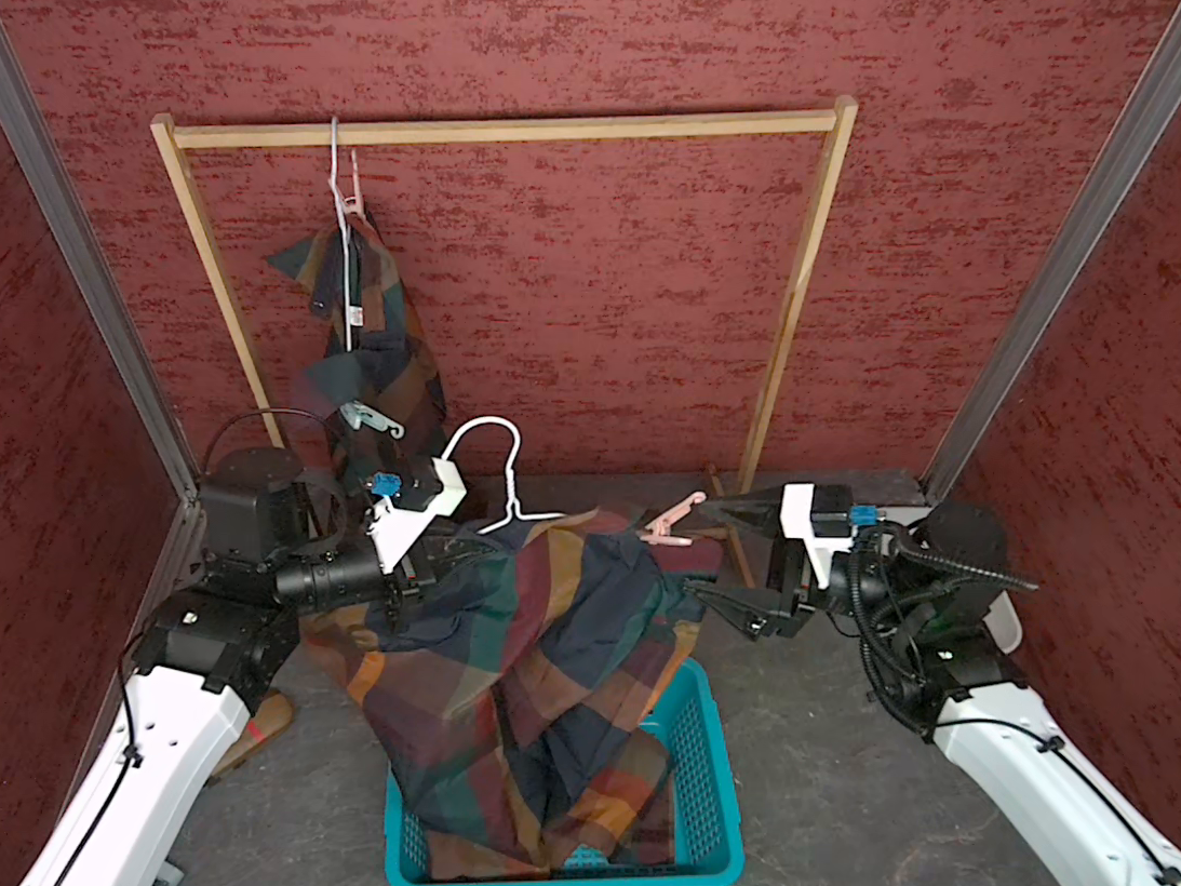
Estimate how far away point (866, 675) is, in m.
0.61
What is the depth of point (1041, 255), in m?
0.97
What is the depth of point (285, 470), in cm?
53.2
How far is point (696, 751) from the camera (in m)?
0.88
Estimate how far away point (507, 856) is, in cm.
79.7
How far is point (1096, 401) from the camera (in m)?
0.93
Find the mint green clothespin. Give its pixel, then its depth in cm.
(356, 413), 69.8 cm
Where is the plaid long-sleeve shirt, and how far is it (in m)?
(508, 686), 0.768 m
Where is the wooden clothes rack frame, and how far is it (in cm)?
(833, 120), 69.5 cm
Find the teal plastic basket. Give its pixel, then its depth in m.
(709, 844), 0.816 m
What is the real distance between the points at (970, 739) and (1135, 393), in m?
0.58
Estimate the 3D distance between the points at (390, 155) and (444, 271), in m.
0.15
